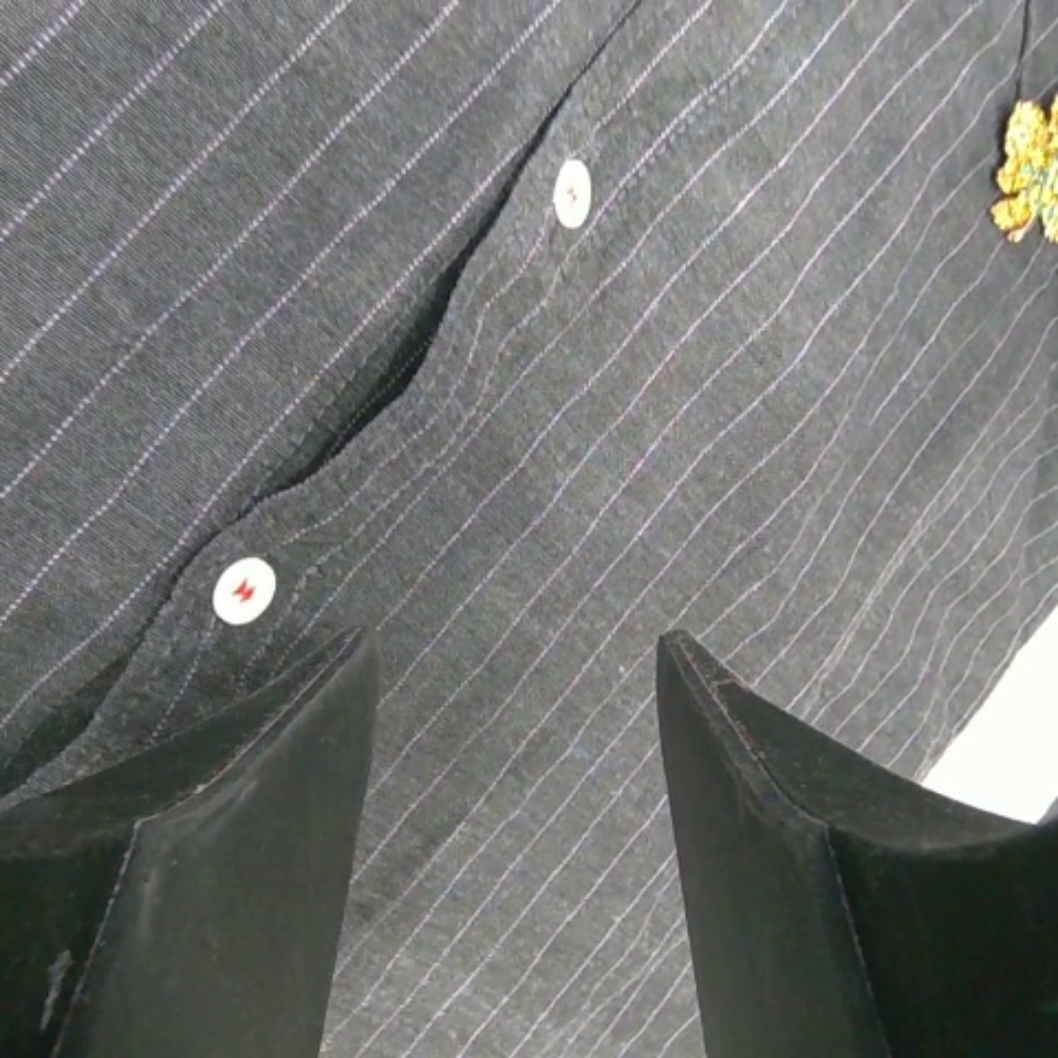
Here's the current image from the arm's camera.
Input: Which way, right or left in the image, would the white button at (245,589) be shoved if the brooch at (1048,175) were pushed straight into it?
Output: Left.
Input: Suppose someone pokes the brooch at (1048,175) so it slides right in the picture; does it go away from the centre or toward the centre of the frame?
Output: Away from the centre.
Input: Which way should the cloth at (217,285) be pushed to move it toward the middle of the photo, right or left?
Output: Right.
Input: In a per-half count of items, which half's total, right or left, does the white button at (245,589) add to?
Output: Left.
